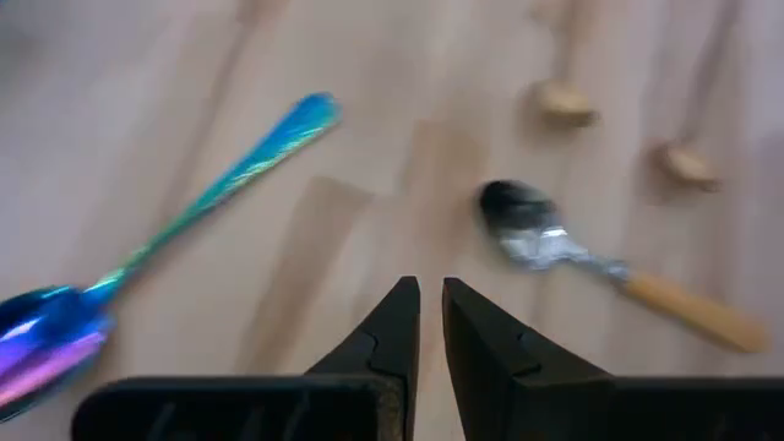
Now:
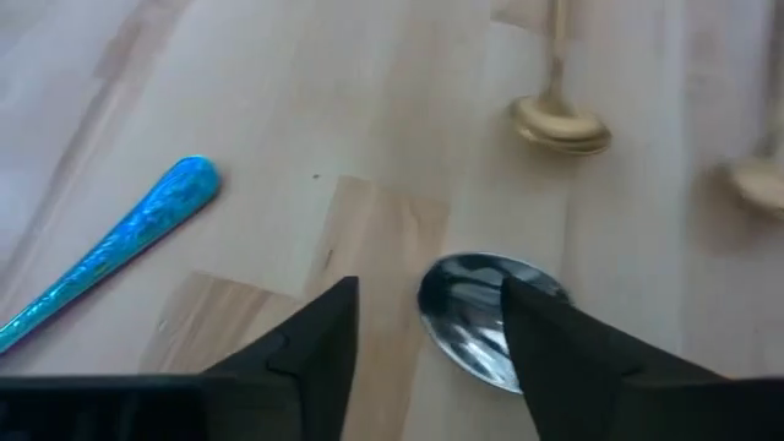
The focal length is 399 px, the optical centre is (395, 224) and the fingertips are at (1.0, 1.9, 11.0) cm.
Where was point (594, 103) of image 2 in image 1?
[589, 90]
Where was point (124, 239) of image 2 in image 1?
[273, 149]
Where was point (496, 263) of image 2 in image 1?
[524, 187]
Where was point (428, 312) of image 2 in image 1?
[487, 211]
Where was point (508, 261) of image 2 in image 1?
[530, 187]
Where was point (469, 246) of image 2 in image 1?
[504, 176]
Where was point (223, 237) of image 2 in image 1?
[339, 152]
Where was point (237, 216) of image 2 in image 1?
[348, 138]
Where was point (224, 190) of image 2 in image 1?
[338, 119]
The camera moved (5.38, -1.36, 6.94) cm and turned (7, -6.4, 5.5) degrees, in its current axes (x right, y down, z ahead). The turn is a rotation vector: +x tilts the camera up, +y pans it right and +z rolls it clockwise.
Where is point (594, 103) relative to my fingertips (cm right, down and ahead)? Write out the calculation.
Same point in image 1: (589, 90)
Lens distortion: small
Corrected for the turn = (589, 90) rotated by (-7, 6.4, -5.5) degrees = (627, 116)
Shift in x = 627 - 594 = 33 px
Pixels from centre = 627 - 395 = 232 px
Depth = (focal length · move right - pixels from centre · move ahead) / shift = (399 · 5.38 - 232 · 6.94) / 33 = (2146.62 - 1610.08) / 33 = 536.54 / 33 = 16.3 cm
Right of the camera = (x - centre x) · depth / focal length = (594 - 395) · 16.3 / 399 = 8.1 cm
Down from the camera = (y - centre y) · depth / focal length = (103 - 224) · 16.3 / 399 = -4.9 cm
From the fingertips = (right, down, depth) - fingertips = (8.1, -4.9, 16.3) - (1.0, 1.9, 11.0) = (7.1, -6.8, 5.3) cm
Would the fingertips close on that exact spot? no
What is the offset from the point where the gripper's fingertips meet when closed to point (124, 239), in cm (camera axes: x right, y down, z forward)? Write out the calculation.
Same point in image 1: (273, 149)
Lens distortion: small
Corrected for the turn = (273, 149) rotated by (-7, 6.4, -5.5) degrees = (318, 209)
Shift in x = 318 - 124 = 194 px
Pixels from centre = 318 - 395 = -77 px
Depth = (focal length · move right - pixels from centre · move ahead) / shift = (399 · 5.38 - (-77) · 6.94) / 194 = (2146.62 - (-534.38)) / 194 = 2681 / 194 = 13.8 cm
Right of the camera = (x - centre x) · depth / focal length = (124 - 395) · 13.8 / 399 = -9.4 cm
Down from the camera = (y - centre y) · depth / focal length = (239 - 224) · 13.8 / 399 = 0.5 cm
From the fingertips = (right, down, depth) - fingertips = (-9.4, 0.5, 13.8) - (1.0, 1.9, 11.0) = (-10.4, -1.4, 2.8) cm
Would the fingertips close on that exact spot? no
